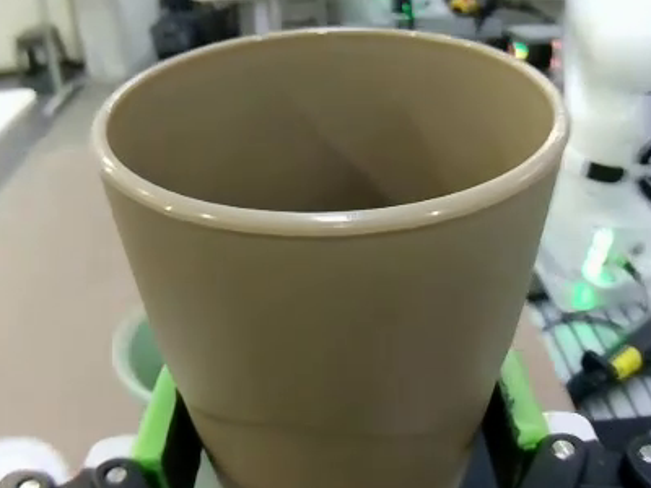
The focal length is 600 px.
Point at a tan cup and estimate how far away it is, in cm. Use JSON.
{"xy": [329, 194], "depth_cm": 14.0}
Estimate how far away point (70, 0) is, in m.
3.387
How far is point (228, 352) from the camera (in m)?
0.080
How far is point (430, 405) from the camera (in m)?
0.087
